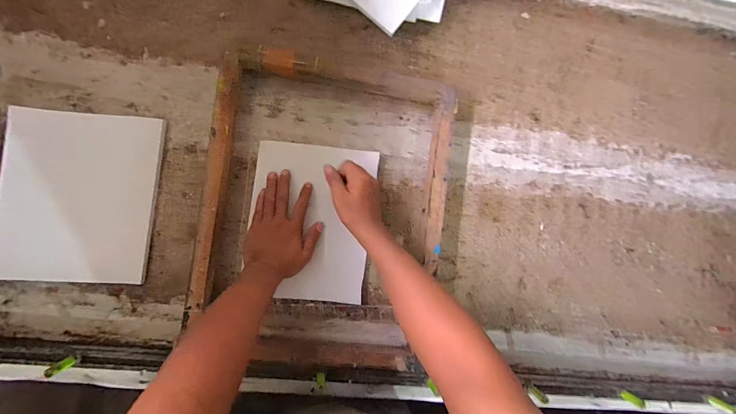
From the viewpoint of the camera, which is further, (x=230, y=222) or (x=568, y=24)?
(x=568, y=24)

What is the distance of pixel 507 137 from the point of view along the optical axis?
2.113 feet

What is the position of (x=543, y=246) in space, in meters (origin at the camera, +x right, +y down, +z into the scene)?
(0.338, 0.075, 0.643)

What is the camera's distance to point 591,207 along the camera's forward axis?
25.75 inches

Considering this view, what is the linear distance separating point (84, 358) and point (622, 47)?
3.609ft

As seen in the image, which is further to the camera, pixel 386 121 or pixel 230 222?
pixel 386 121

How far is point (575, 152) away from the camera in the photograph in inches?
26.03

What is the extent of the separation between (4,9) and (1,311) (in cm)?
46.9

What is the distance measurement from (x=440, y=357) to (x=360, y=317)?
8.61 inches

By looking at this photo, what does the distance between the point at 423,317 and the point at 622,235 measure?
0.491 meters

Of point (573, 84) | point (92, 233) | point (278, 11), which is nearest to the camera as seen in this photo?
point (92, 233)

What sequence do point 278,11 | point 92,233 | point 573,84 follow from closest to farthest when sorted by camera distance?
point 92,233 < point 278,11 < point 573,84

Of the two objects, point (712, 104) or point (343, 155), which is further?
point (712, 104)

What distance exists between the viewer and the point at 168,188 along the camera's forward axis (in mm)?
559

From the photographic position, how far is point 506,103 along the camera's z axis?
0.650 meters

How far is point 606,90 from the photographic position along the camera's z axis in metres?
0.660

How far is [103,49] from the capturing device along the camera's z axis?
21.62 inches

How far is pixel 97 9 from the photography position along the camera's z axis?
0.546 meters

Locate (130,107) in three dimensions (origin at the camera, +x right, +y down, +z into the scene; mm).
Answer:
(-393, -165, 553)

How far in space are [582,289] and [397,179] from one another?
41.6cm

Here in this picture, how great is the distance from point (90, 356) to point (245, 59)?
0.514 metres

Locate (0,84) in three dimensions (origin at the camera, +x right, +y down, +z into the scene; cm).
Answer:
(-57.2, -19.1, 52.0)

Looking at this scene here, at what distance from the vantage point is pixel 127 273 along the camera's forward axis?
1.764ft
